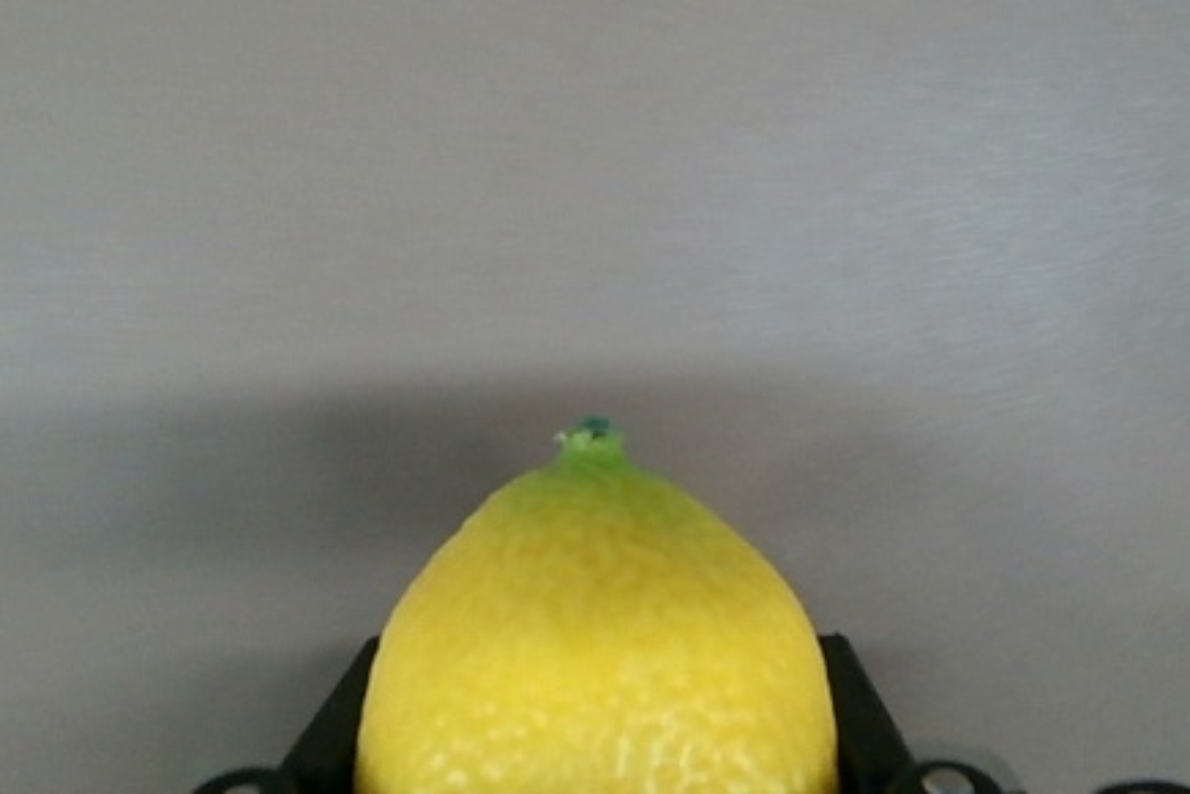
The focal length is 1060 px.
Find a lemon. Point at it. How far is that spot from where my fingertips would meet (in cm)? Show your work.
Where the fingertips would meet: at (611, 675), depth ≈ 16.4 cm
Lemon: at (599, 738), depth ≈ 10.6 cm
Ahead = object depth - fingertip depth = 10.6 - 16.4 = -5.8 cm
Right of the fingertips ≈ 0.3 cm
Down from the fingertips ≈ -1.5 cm
Distance = sqrt(ahead^2 + right^2 + down^2) = sqrt((-5.8)^2 + 0.3^2 + (-1.5)^2) = 6.0 cm
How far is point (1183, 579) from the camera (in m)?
0.185
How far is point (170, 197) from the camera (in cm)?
19.8
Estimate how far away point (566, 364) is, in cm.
19.3
